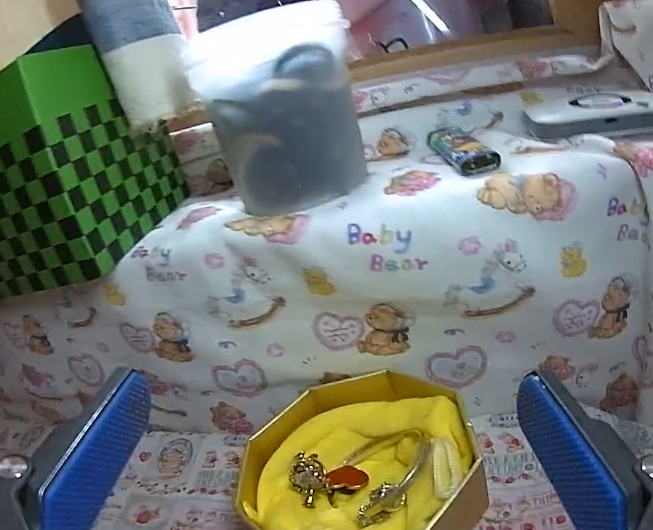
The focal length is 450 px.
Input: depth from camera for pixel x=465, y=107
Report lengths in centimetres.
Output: ~27.5 cm.
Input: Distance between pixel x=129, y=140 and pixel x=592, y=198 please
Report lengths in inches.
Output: ~10.7 in.
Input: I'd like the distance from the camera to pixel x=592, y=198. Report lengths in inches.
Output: ~7.2 in.
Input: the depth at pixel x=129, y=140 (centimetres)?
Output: ~26.4 cm.
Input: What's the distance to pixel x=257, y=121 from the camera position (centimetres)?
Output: ~21.1 cm.
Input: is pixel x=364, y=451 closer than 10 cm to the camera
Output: No.
